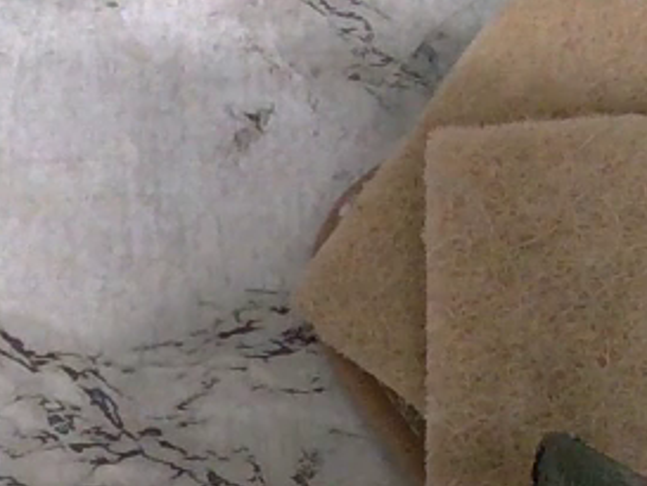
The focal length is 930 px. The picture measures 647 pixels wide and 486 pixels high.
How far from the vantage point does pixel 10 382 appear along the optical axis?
18.1 cm

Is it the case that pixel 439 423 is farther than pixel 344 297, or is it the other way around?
pixel 344 297

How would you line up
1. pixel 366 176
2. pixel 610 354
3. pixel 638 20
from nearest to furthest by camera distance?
pixel 610 354 < pixel 638 20 < pixel 366 176

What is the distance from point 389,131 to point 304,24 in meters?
0.032

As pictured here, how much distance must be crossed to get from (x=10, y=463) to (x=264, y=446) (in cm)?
5.0

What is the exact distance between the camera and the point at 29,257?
0.191 meters

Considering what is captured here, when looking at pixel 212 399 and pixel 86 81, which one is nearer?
pixel 212 399

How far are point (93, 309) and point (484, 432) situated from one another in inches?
3.27

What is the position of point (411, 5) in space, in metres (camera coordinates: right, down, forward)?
(0.019, -0.053, 0.218)

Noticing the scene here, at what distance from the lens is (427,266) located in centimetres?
16.3

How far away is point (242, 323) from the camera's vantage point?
0.620 ft

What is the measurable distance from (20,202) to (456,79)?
9.2 centimetres

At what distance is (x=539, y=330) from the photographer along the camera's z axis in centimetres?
15.6

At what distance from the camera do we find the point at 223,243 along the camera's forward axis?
19.5 centimetres

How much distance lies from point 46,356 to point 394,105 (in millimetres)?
92

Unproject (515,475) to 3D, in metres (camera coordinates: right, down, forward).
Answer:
(0.032, 0.038, 0.152)

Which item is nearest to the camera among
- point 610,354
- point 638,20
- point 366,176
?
point 610,354

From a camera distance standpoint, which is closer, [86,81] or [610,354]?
[610,354]

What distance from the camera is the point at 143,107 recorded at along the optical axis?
20.5cm

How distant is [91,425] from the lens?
0.179 meters

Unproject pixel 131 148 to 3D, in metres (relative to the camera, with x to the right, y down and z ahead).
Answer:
(-0.041, -0.020, 0.201)

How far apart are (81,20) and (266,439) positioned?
0.103 meters

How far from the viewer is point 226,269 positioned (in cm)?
19.3
